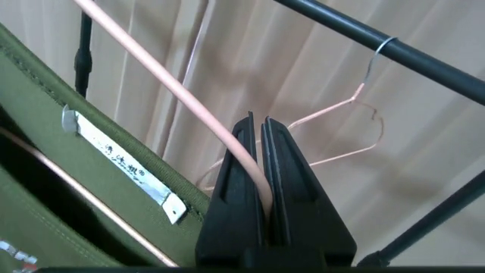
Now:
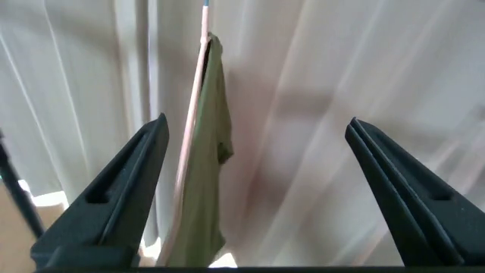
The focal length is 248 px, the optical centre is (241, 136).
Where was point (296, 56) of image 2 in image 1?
[285, 67]
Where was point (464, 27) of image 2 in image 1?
[395, 72]
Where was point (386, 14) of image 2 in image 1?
[347, 52]
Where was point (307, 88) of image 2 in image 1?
[289, 93]
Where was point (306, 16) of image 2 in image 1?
[296, 41]
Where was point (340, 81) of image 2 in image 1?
[312, 93]
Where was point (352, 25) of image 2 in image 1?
[324, 54]
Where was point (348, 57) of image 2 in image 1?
[319, 76]
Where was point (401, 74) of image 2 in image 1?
[354, 97]
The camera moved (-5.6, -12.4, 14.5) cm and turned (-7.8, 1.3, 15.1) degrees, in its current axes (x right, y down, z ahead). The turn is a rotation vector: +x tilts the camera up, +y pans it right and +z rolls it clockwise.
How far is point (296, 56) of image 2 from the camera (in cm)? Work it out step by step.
Same point in image 1: (285, 67)
Lens distortion: small
With the camera's turn undone = (285, 67) rotated by (7.8, -1.3, -15.1) degrees = (256, 21)
Disparity in x = 256 - 296 = -40 px
Pixels from centre = 256 - 241 = 15 px
Depth = (focal length * move right - pixels from centre * move ahead) / disparity = (248 * (-5.6) - 15 * 14.5) / (-40) = (-1388.8 - 217.5) / (-40) = -1606.3 / (-40) = 40.2 cm
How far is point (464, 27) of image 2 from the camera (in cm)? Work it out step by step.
Same point in image 1: (395, 72)
Lens distortion: small
With the camera's turn undone = (395, 72) rotated by (7.8, -1.3, -15.1) degrees = (369, -4)
Disparity in x = 369 - 464 = -95 px
Pixels from centre = 369 - 241 = 128 px
Depth = (focal length * move right - pixels from centre * move ahead) / disparity = (248 * (-5.6) - 128 * 14.5) / (-95) = (-1388.8 - 1856) / (-95) = -3244.8 / (-95) = 34.2 cm
